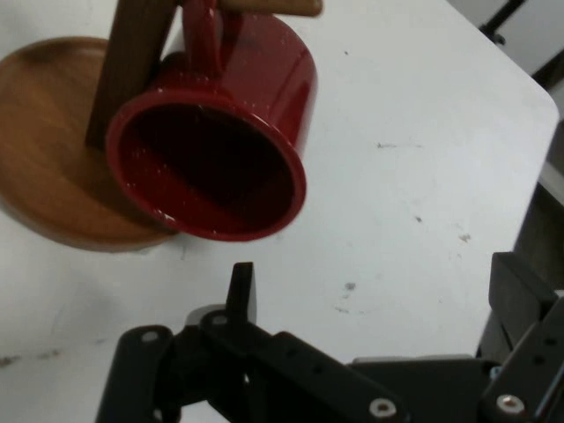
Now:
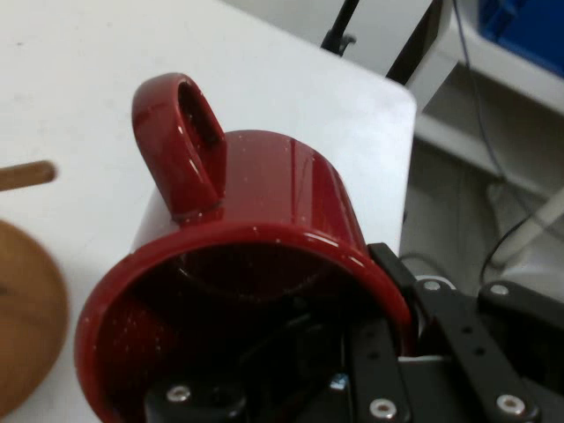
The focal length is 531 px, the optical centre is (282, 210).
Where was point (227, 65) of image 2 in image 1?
[395, 20]
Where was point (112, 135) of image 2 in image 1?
hidden
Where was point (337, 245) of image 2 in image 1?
moved
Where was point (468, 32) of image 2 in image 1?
out of view
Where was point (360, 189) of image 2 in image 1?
[491, 174]
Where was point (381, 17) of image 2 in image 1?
[528, 34]
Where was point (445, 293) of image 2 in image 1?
on the gripper
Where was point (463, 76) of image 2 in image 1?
out of view
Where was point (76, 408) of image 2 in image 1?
[205, 266]
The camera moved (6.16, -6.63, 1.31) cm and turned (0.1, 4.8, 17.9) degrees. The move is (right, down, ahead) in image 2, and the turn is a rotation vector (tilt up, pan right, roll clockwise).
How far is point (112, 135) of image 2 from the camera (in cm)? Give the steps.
In image 1: hidden, so can't triangulate
Estimated depth ≈ 45.0 cm
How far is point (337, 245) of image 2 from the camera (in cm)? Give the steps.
In image 1: it moved, so can't triangulate
Estimated depth ≈ 12.9 cm
